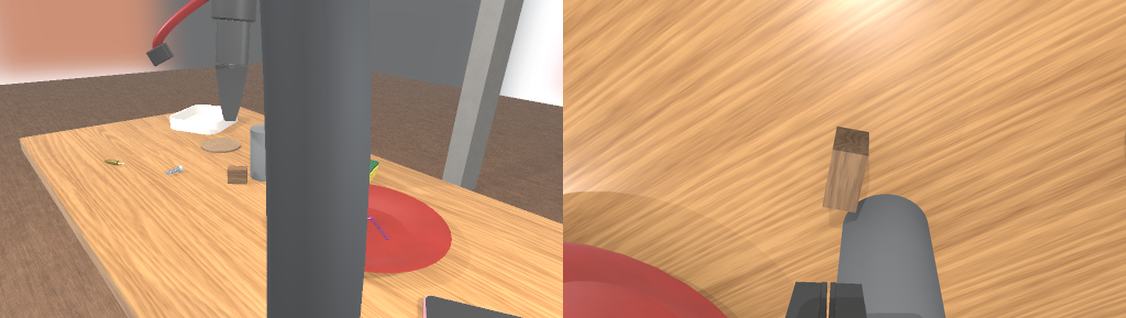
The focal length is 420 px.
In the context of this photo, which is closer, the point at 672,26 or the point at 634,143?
the point at 672,26

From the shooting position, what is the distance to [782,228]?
251mm

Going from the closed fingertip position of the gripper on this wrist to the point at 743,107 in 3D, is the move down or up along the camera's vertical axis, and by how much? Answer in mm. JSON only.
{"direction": "up", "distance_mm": 68}

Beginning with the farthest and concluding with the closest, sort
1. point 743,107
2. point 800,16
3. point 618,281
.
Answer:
point 618,281 → point 743,107 → point 800,16

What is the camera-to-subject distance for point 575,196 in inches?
9.81

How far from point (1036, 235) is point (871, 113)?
0.399ft

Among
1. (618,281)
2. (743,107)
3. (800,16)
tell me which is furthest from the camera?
(618,281)

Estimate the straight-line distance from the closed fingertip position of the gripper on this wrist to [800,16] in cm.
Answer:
12.9

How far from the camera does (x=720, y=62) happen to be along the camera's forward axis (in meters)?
0.205

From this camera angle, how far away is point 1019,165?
0.221m

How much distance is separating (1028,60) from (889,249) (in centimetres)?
10.9

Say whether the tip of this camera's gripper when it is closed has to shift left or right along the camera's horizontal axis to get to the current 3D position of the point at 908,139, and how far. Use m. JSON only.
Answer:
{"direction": "right", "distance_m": 0.038}

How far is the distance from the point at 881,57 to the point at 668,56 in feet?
0.338

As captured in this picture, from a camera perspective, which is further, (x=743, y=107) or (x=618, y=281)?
(x=618, y=281)

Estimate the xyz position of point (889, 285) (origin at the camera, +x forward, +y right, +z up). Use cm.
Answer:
(17.4, 1.9, -5.2)

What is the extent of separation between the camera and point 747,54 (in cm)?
20.2

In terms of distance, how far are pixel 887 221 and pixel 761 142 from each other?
0.257ft

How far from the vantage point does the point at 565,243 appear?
23.9cm

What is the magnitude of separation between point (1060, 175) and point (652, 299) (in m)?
0.264

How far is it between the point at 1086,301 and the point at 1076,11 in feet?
0.592

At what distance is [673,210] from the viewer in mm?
250

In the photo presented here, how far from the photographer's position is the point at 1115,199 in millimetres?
227

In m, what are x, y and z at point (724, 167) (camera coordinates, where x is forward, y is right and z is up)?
(0.233, -0.067, -0.005)

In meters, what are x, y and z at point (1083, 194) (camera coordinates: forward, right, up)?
(0.227, 0.129, -0.019)

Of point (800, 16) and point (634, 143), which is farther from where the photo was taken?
point (634, 143)

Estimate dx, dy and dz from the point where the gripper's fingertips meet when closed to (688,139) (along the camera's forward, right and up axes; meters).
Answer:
(0.105, -0.079, 0.052)

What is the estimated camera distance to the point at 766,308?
0.931ft
